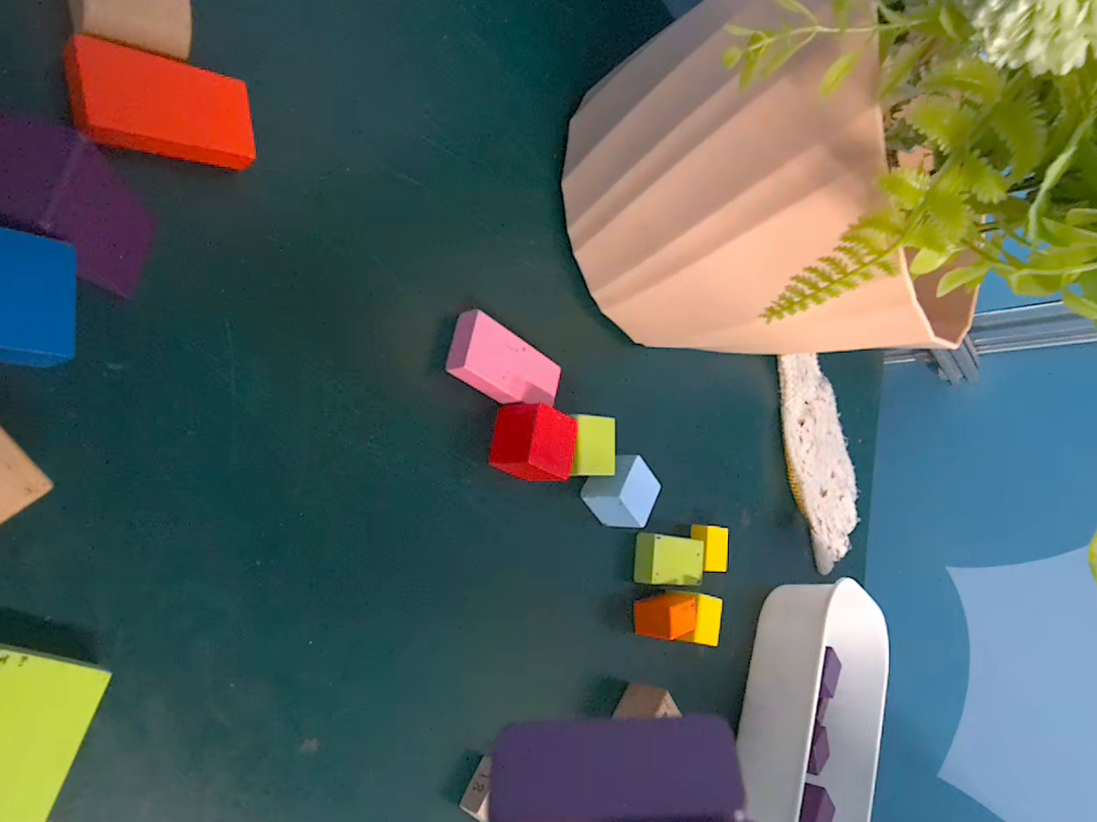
Tell me how wide the red-orange block near column 150, row 104 is.
Answer:
29mm.
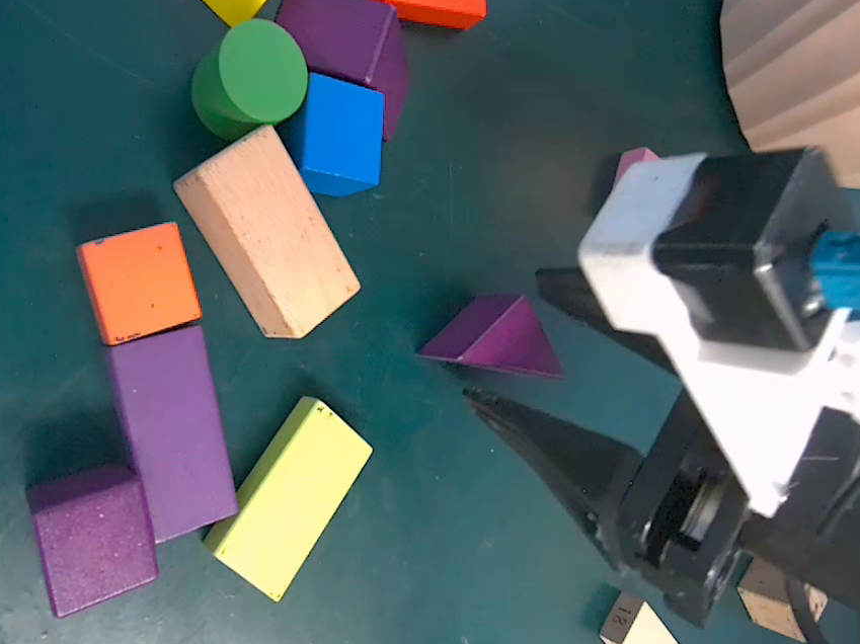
Tell me how wide the purple cube near column 161, row 368 is.
Answer:
28mm.
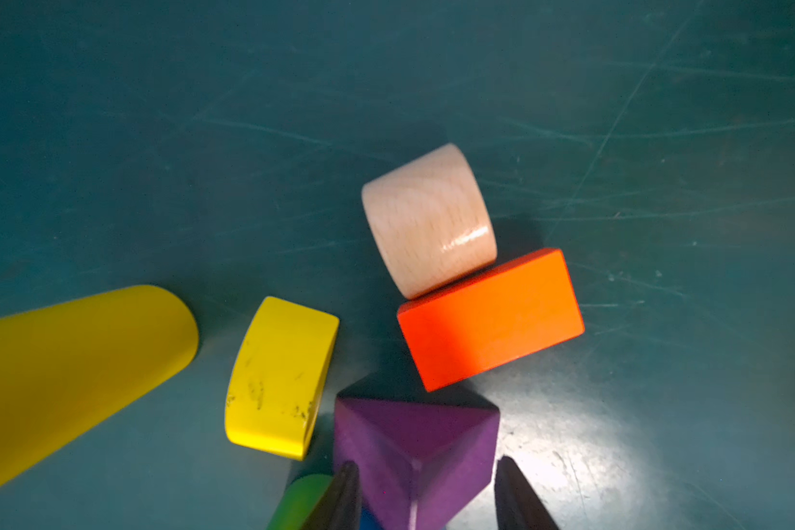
Tell me how wide the yellow-green oblong block near column 285, row 351 is.
Answer:
27mm.
